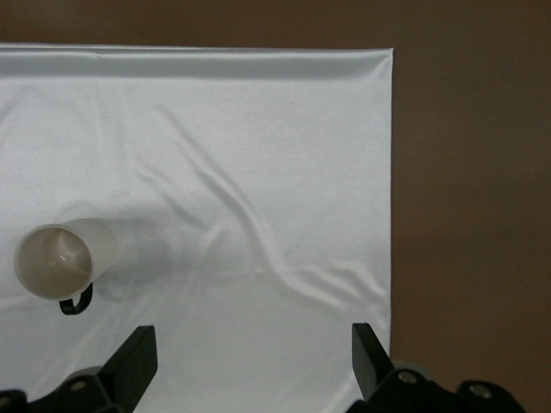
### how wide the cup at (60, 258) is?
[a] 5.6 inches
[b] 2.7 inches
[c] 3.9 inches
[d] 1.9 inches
[c] 3.9 inches

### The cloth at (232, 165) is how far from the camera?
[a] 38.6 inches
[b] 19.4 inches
[b] 19.4 inches

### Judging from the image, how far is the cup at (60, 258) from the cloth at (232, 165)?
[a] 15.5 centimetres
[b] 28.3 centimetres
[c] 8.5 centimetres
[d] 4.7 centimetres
[b] 28.3 centimetres

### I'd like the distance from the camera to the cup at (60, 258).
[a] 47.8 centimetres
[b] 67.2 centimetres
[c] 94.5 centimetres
[a] 47.8 centimetres

